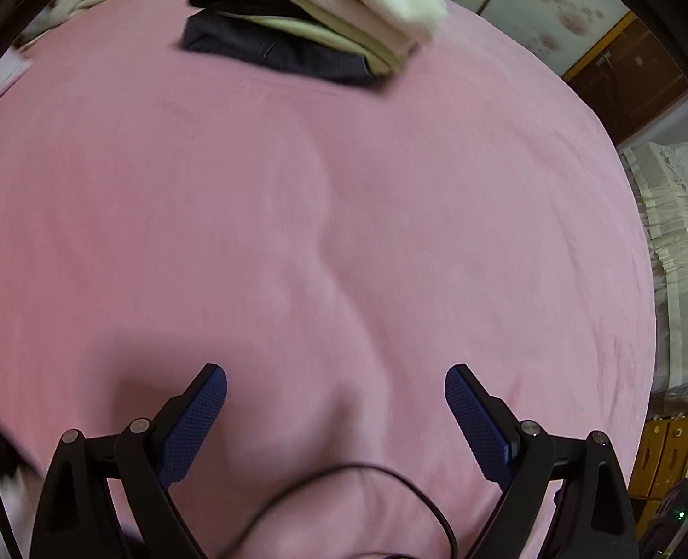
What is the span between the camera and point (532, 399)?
7.98 inches

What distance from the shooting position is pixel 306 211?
0.629 ft

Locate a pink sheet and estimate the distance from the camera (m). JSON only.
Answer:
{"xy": [289, 231], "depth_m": 0.184}

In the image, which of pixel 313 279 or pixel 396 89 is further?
pixel 396 89

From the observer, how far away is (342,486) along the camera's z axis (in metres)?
0.149

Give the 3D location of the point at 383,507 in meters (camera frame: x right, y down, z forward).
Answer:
(0.030, 0.160, 0.150)

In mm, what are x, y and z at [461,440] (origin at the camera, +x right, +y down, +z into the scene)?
(91, 121, 177)

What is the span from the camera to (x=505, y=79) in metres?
0.424

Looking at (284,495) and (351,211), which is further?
(351,211)

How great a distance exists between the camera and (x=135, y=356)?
13.5cm

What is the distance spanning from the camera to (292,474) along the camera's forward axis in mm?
143

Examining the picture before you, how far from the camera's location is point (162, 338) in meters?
0.143

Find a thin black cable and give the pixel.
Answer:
[348,466]

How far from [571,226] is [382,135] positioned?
0.299 metres

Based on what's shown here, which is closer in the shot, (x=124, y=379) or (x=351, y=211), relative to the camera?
(x=124, y=379)

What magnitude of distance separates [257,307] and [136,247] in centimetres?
9.4

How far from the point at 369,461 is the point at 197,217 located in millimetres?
198

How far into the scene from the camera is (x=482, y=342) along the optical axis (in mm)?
202

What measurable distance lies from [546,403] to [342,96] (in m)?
0.364
